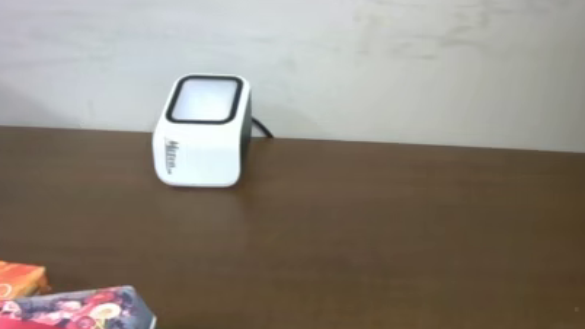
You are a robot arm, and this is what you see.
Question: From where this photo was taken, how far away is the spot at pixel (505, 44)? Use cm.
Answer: 55.0 cm

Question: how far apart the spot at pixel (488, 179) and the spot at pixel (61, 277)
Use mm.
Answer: 433 mm

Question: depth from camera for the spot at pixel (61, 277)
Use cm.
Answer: 39.0 cm

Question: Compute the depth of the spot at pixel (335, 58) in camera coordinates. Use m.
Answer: 0.590 m

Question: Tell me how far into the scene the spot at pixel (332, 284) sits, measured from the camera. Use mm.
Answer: 371 mm

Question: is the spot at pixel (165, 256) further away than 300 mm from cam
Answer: yes

